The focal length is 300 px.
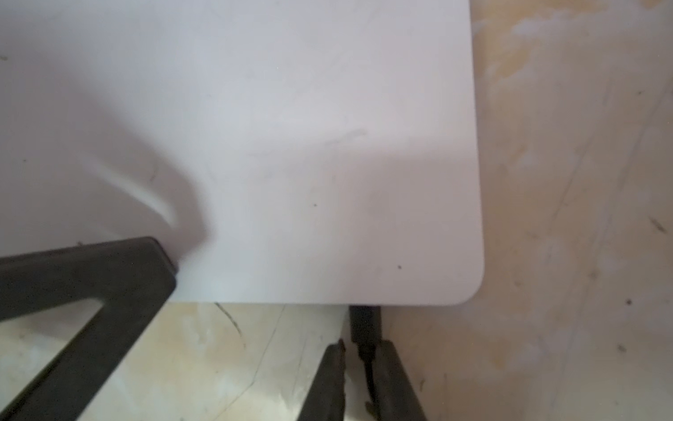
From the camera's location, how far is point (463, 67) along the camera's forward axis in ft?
0.268

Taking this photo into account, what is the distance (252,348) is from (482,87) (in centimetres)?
11.7

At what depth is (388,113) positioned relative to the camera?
85 mm

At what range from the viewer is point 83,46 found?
0.110 meters

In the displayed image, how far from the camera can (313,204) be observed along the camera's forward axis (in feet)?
0.303

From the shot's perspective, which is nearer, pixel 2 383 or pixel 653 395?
pixel 653 395

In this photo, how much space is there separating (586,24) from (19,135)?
0.197 metres

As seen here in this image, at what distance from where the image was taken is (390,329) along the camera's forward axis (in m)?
0.102

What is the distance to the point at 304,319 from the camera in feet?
0.363

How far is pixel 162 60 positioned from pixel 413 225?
9.6cm

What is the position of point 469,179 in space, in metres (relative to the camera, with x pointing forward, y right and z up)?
(0.085, 0.039, 0.009)

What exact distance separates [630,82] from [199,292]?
0.146m

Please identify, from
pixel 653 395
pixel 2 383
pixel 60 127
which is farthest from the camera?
pixel 2 383

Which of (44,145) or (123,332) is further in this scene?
(44,145)

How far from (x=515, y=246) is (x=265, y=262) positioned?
78 millimetres

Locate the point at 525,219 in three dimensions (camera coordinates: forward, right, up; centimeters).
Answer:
(8.8, 5.8, -0.2)

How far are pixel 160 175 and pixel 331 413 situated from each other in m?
0.086

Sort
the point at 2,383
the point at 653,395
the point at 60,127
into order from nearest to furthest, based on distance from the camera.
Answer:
the point at 653,395
the point at 60,127
the point at 2,383

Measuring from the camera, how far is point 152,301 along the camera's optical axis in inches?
3.71

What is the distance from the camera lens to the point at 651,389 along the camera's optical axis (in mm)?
82

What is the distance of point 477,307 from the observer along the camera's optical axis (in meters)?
0.094

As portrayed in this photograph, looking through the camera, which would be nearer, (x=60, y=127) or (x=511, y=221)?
(x=511, y=221)

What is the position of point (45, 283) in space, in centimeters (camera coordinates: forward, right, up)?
(7.9, -7.1, -1.6)
